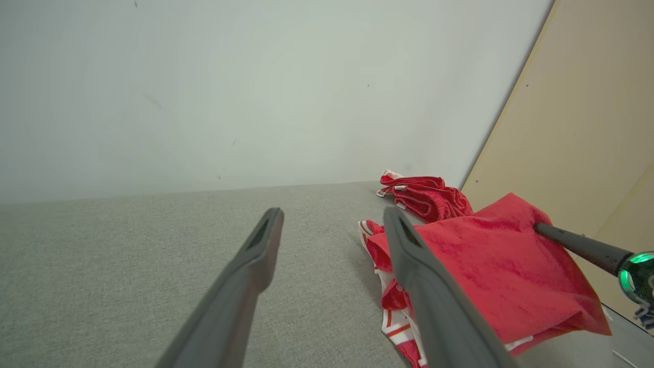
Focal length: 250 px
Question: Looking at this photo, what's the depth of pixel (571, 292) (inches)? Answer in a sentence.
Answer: It's roughly 8.4 inches from the lens.

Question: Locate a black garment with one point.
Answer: I can't find the black garment in this picture.

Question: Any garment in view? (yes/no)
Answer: yes

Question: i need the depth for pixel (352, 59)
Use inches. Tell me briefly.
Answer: 26.7 inches, roughly.

